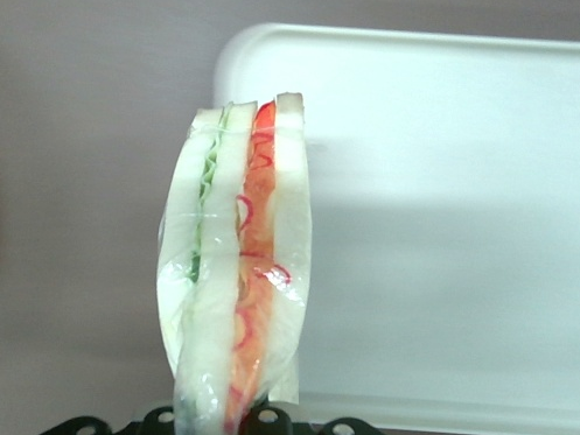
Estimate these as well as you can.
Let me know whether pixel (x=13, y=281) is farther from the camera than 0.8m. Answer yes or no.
No.
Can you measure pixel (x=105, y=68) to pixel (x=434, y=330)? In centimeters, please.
approx 28.2cm
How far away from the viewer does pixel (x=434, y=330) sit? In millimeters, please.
The camera is 322mm from pixel (x=434, y=330).
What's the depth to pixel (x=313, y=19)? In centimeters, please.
About 28.1cm.
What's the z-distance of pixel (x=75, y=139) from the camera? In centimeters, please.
29.1cm, roughly.
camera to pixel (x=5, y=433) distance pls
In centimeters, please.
I'd say 33.2cm.
